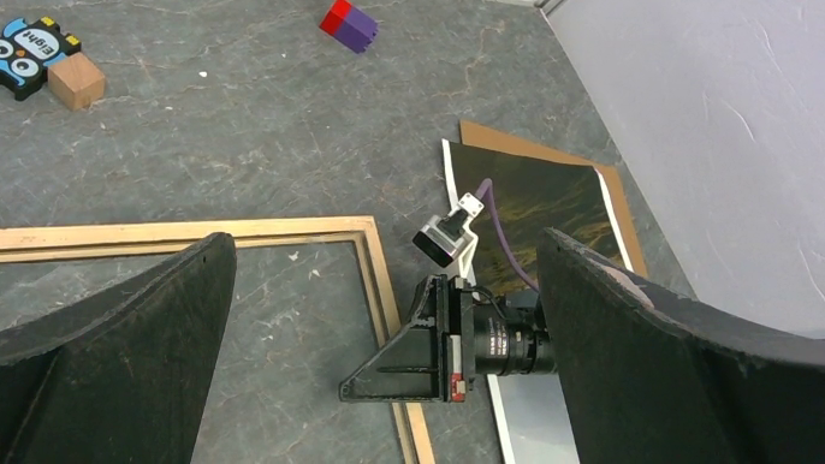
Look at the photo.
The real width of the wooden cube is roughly 1.6 inches.
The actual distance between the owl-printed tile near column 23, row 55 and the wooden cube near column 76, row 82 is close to 1.9 inches.
